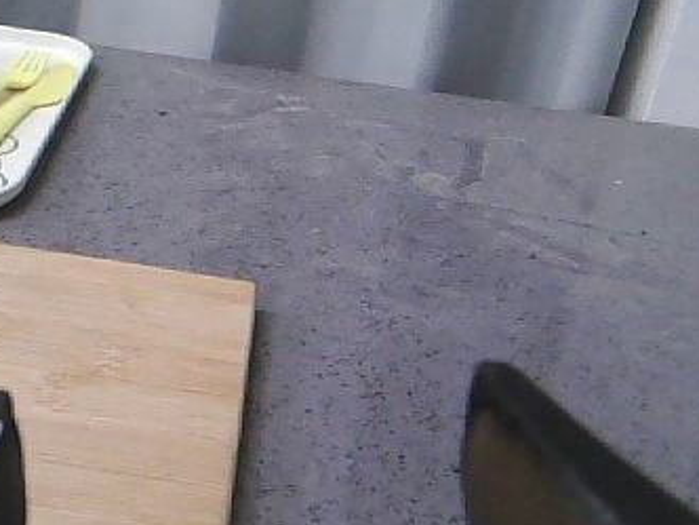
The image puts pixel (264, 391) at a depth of 42.2 cm.
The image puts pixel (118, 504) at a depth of 33.1 cm.
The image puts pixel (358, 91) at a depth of 75.1 cm.
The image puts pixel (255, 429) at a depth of 40.0 cm.
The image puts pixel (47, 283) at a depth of 42.8 cm.
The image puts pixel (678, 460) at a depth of 43.5 cm.
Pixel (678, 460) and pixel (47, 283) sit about 26.3 cm from each other.
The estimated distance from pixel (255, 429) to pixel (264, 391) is 2.4 cm.
